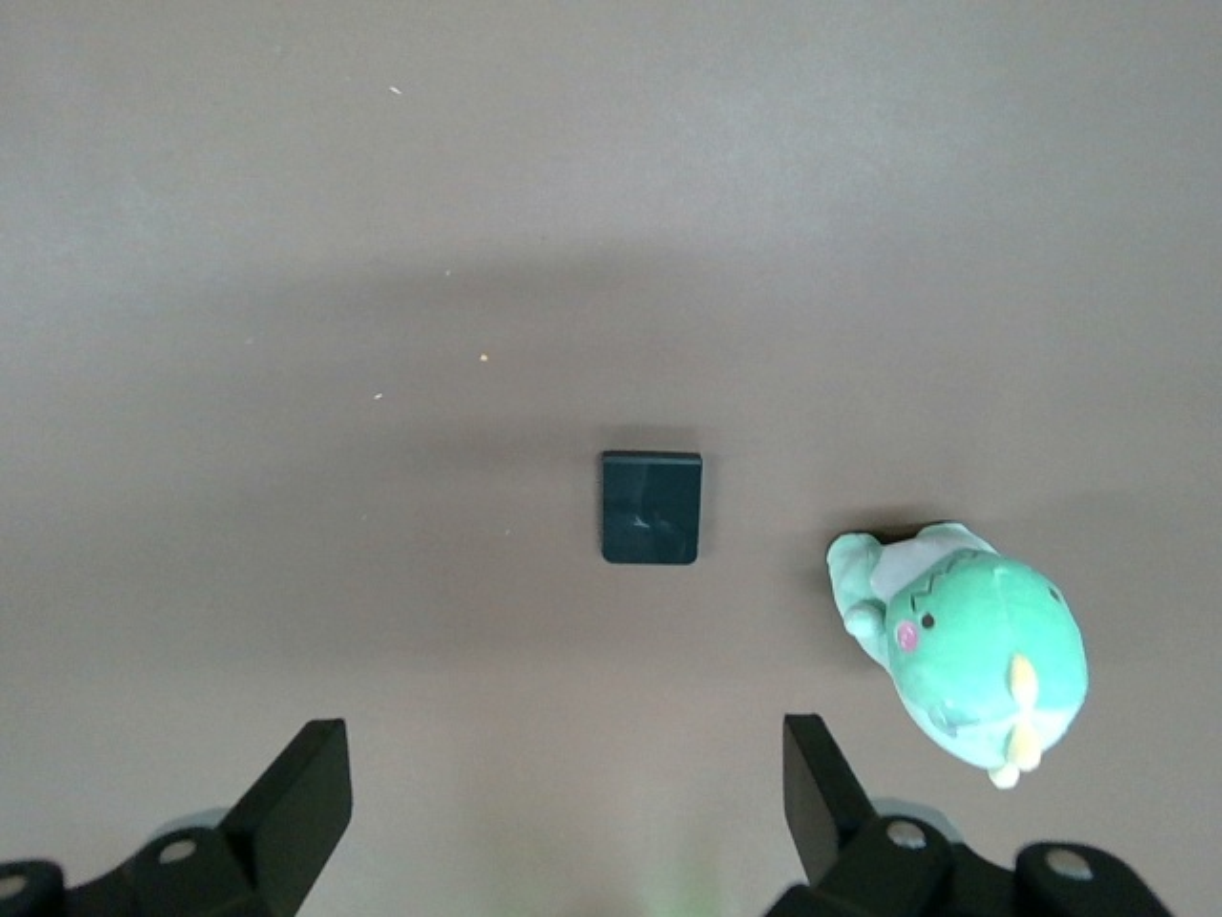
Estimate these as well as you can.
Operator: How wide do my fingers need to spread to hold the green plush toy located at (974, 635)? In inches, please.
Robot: about 3.9 inches
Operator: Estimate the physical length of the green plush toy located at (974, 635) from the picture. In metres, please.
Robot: about 0.182 metres
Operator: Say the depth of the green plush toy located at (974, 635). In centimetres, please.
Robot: about 38.9 centimetres
